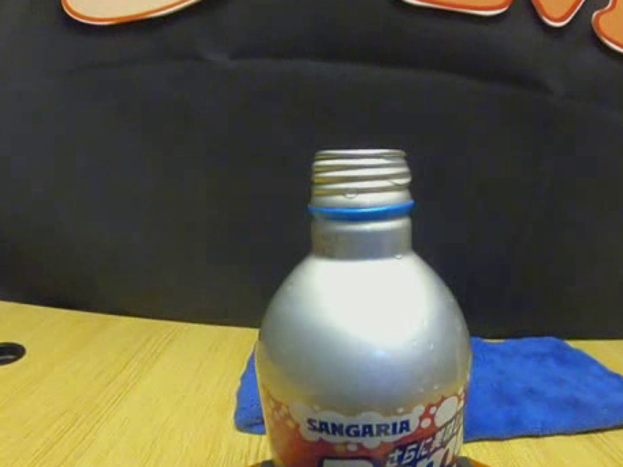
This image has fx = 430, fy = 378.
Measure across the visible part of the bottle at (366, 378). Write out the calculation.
True size ≈ 5.0 cm
Edges: (258, 378), (467, 378)
Size in the image = 467 - 258 = 209 px
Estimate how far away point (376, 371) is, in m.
0.088
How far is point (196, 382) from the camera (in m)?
0.294
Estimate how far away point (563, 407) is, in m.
0.269
